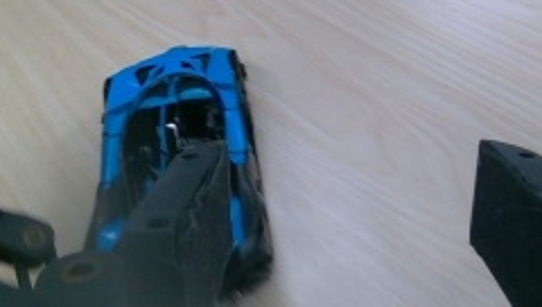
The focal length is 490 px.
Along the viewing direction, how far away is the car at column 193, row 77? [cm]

The depth is 23.2 cm.

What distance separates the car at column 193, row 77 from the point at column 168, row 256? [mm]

Looks like 175 mm.

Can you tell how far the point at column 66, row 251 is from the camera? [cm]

About 21.2 cm from the camera.

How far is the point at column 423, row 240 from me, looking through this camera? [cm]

Looks like 18.3 cm.

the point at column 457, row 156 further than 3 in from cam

Yes.

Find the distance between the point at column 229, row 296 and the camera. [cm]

Roughly 18.3 cm from the viewpoint.

